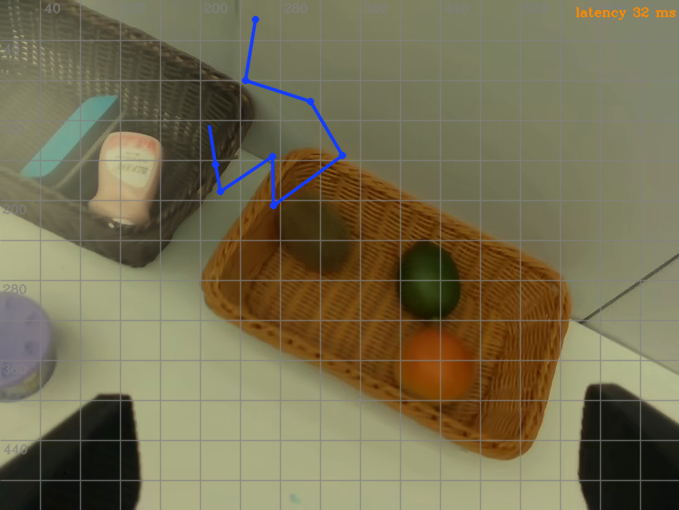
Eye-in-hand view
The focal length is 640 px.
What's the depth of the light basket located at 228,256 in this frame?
Approx. 53.2 cm.
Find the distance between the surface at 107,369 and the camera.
Approx. 53.1 cm.
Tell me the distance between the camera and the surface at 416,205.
Approx. 60.3 cm.
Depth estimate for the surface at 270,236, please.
Approx. 59.7 cm.
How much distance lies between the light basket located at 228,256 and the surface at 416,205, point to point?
Approx. 18.6 cm.
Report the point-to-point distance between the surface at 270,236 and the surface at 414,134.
Approx. 16.1 cm.
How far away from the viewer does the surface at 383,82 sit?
Approx. 52.7 cm.
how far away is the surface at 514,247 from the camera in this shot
Approx. 60.5 cm.
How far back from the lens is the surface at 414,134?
Approx. 55.6 cm.
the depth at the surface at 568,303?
Approx. 58.3 cm.
